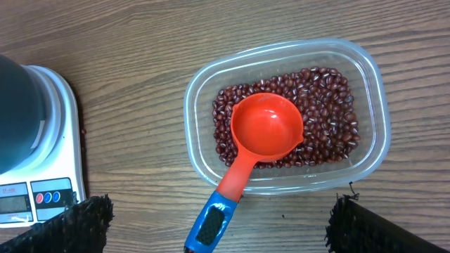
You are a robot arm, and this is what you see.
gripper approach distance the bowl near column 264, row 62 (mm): 130
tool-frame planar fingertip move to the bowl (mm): 35 to the right, then 39 up
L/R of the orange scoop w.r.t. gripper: right
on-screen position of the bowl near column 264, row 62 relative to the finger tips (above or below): above
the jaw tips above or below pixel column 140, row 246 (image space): above
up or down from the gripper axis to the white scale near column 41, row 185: down
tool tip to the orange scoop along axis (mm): 129
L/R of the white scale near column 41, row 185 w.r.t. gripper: left
